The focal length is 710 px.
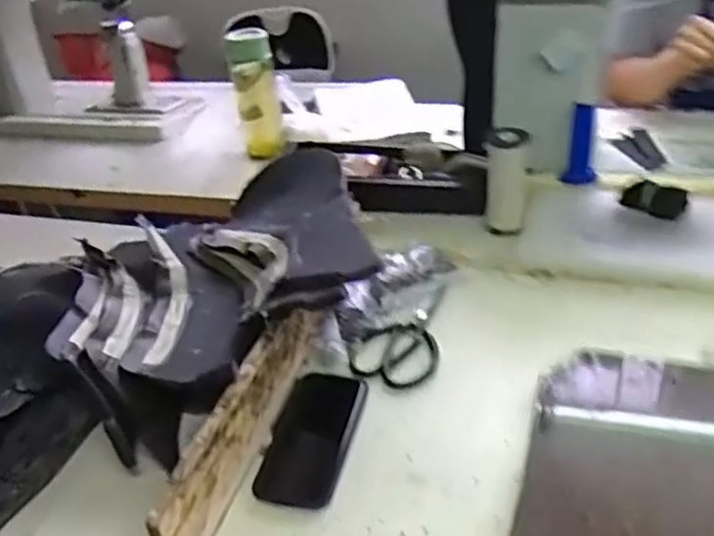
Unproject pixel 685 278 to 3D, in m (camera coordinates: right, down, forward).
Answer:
(0.419, 0.013, 0.902)

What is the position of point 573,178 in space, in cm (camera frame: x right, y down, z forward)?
(33.4, -13.8, 109.0)

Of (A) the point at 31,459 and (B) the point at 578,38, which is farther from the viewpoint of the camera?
(B) the point at 578,38

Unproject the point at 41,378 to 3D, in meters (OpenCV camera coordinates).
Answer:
(-0.370, 0.129, 0.829)

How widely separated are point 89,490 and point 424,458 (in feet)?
1.137

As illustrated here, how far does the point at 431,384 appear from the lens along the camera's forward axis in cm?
79.7

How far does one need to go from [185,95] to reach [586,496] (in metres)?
1.341

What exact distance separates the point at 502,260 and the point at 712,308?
0.265 metres

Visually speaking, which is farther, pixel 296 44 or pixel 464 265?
pixel 296 44

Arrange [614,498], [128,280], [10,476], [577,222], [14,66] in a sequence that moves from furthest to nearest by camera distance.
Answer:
[14,66]
[577,222]
[128,280]
[10,476]
[614,498]

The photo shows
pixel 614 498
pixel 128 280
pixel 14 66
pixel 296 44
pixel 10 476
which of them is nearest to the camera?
pixel 614 498

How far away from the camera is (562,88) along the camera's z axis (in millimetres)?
1079

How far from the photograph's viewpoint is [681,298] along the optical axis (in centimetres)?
88.9

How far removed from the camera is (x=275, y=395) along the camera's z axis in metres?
0.775

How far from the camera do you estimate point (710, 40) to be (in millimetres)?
1117

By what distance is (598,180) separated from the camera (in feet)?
3.592

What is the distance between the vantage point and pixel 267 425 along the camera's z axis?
752 millimetres

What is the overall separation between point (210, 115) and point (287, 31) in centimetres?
82.2

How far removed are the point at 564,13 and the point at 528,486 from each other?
2.301 feet

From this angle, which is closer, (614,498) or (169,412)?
(614,498)

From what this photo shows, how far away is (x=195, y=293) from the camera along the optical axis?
0.909 metres

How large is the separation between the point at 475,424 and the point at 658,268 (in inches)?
14.44

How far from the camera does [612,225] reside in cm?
99.0
